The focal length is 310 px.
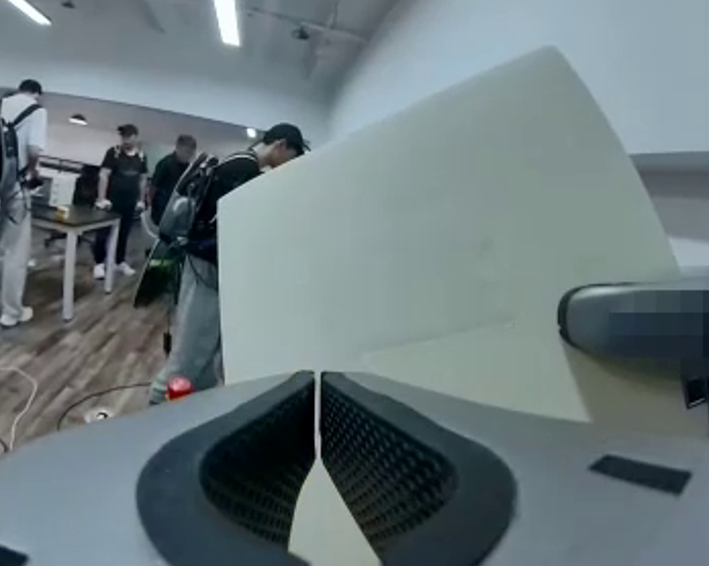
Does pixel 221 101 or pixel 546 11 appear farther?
pixel 221 101

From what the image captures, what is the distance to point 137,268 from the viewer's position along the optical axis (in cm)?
295.9

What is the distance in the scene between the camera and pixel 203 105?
3.527m

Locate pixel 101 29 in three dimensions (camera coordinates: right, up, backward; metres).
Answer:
(-3.634, 3.529, -2.597)

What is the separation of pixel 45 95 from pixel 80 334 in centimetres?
429.8

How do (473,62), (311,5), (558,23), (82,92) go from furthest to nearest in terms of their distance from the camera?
(82,92), (311,5), (473,62), (558,23)

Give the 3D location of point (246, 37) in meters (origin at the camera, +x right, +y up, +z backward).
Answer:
(-1.351, 3.133, -3.023)

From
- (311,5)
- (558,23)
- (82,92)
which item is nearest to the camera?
(558,23)

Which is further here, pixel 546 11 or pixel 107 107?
pixel 107 107

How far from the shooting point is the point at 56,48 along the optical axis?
96.09 inches

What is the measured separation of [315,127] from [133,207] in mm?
2744

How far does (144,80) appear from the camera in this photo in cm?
314.3

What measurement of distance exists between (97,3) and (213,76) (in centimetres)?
198.3

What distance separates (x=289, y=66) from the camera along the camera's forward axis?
3.664 metres

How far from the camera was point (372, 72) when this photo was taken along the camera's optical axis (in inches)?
95.12

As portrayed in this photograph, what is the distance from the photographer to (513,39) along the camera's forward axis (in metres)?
0.895

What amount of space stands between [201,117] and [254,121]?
2.554 ft

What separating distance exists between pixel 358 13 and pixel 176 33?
289.5cm

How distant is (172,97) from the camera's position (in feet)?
11.014

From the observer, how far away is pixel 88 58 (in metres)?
2.714

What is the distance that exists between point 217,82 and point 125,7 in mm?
1690

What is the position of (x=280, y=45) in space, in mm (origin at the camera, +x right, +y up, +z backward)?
(-898, 3038, -3160)
